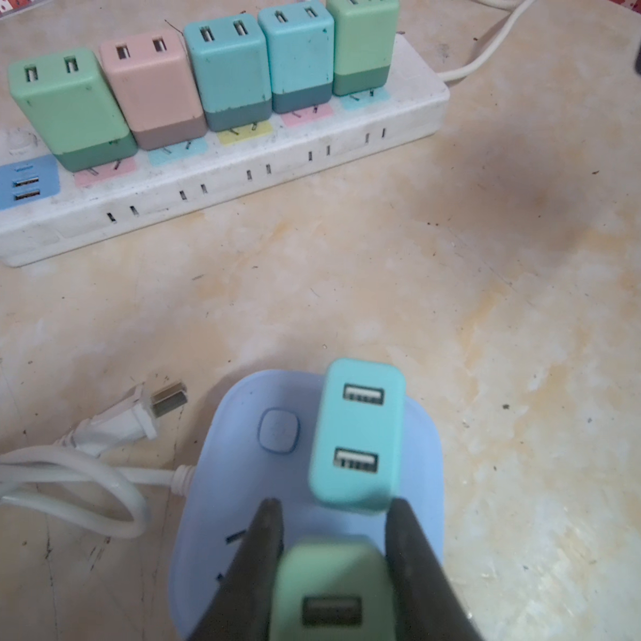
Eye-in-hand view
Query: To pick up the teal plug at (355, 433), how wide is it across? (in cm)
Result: 2.5
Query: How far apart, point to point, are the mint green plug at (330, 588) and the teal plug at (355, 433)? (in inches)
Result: 1.7
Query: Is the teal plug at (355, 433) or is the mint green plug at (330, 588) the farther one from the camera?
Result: teal plug
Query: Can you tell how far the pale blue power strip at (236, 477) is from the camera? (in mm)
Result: 141
